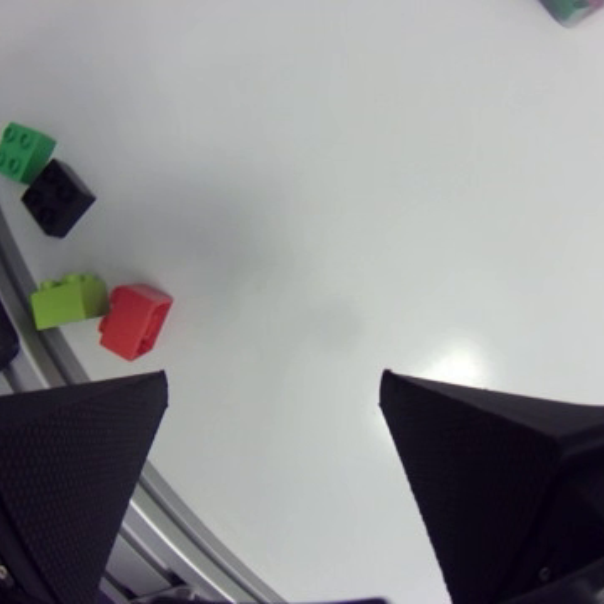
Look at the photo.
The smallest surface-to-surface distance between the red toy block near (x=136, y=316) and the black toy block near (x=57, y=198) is 5 cm.
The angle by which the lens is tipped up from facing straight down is 5 deg.
